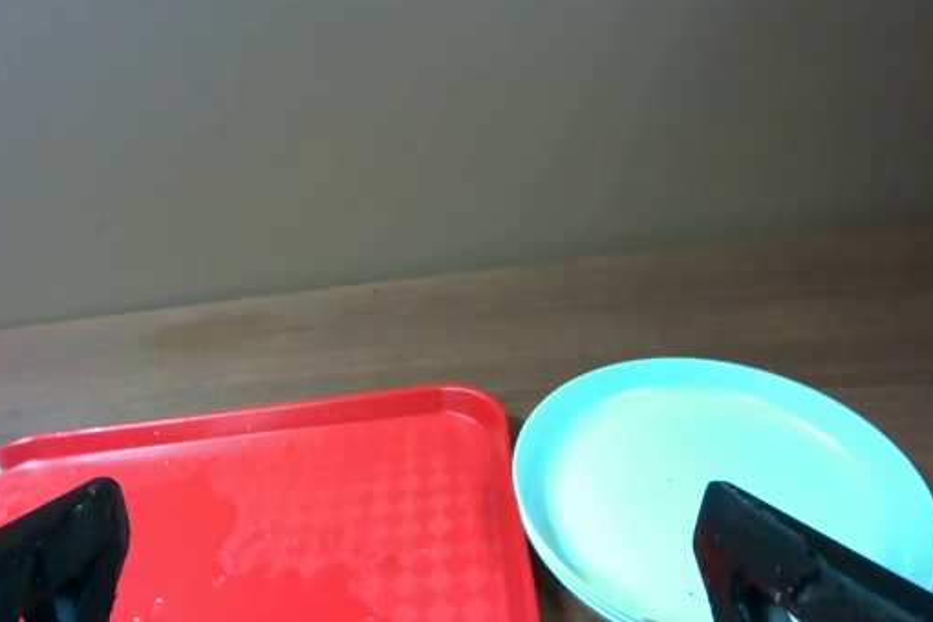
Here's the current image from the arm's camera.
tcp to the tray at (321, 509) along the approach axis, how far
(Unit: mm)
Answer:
196 millimeters
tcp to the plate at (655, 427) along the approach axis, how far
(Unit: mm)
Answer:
217 millimeters
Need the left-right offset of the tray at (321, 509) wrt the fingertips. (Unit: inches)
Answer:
left by 2.2 inches
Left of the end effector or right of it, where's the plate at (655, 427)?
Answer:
right
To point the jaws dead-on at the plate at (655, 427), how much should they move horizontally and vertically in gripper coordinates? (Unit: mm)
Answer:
right by 144 millimeters / down by 150 millimeters
